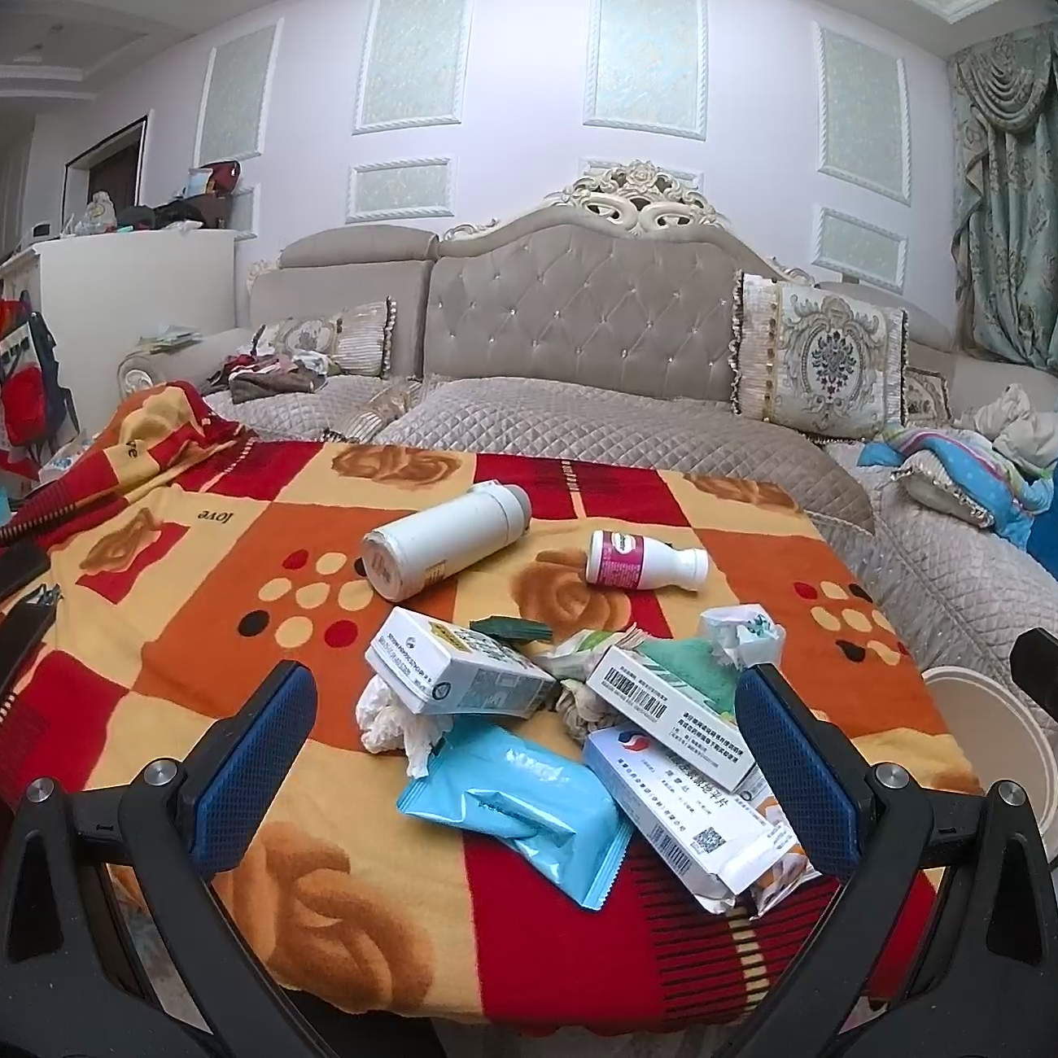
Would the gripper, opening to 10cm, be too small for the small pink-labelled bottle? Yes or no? no
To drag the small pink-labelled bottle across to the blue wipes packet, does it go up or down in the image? down
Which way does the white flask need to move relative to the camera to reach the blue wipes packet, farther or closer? closer
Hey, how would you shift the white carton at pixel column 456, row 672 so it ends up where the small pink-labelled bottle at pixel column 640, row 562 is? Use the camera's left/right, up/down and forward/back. 13.3cm right, then 4.0cm up, then 20.2cm forward
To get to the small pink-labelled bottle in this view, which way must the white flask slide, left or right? right
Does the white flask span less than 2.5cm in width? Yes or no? no
